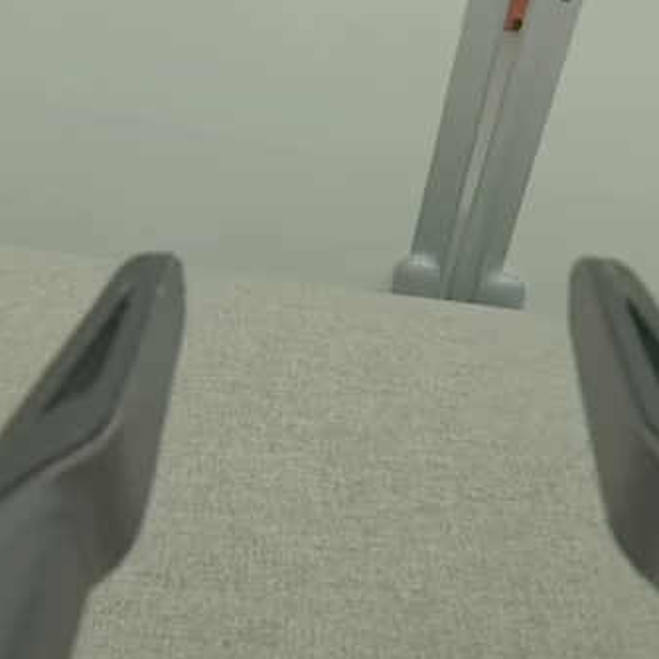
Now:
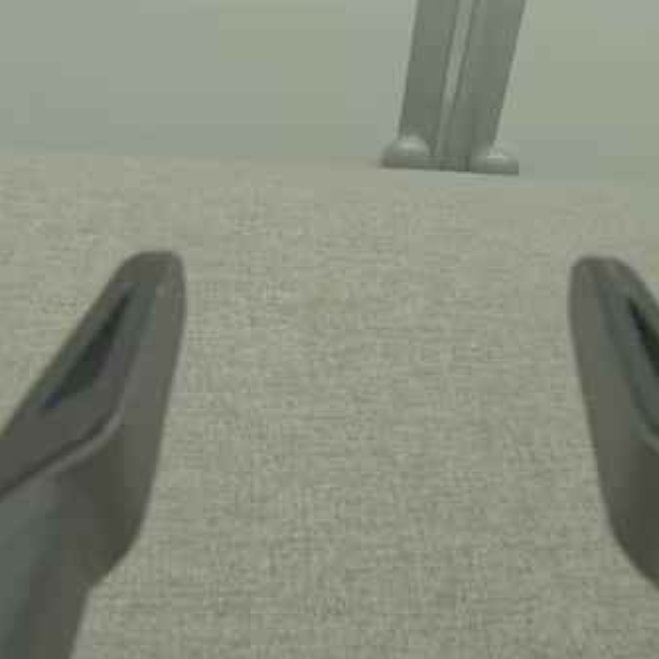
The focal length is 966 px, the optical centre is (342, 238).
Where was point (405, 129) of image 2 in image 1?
[417, 247]
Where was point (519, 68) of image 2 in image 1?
[532, 197]
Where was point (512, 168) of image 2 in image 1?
[518, 299]
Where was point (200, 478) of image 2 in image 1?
[217, 600]
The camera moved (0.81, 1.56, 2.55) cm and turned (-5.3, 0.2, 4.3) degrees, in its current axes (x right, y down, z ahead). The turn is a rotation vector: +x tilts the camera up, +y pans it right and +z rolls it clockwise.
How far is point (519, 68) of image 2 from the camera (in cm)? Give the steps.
In image 1: (532, 197)
Lens distortion: small
Without the rotation = (532, 197) rotated by (5.3, -0.2, -4.3) degrees = (523, 93)
Parallax in y = 93 - 68 = 25 px
Pixels from centre = 93 - 238 = -145 px
Depth = (focal length * move down - pixels from centre * move ahead) / parallax = (966 * 1.56 - (-145) * 2.55) / 25 = (1506.96 - (-369.75)) / 25 = 1876.71 / 25 = 75.1 cm
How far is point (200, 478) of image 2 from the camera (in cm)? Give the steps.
In image 1: (217, 600)
Lens distortion: small
Without the rotation = (217, 600) rotated by (5.3, -0.2, -4.3) degrees = (241, 510)
Parallax in x = 241 - 200 = 41 px
Pixels from centre = 241 - 342 = -101 px
Depth = (focal length * move right - pixels from centre * move ahead) / parallax = (966 * 0.81 - (-101) * 2.55) / 41 = (782.46 - (-257.55)) / 41 = 1040.01 / 41 = 25.4 cm
